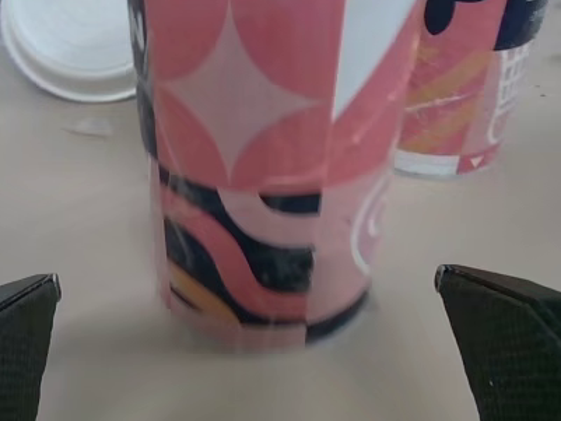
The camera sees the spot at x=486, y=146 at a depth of 23.3 cm.
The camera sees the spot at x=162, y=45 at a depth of 11.2 cm.
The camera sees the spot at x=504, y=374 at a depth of 8.5 cm.
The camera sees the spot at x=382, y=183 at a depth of 13.8 cm.
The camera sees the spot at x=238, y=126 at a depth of 11.4 cm.
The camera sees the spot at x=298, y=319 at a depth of 14.2 cm.
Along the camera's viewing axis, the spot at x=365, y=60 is 11.2 cm out.
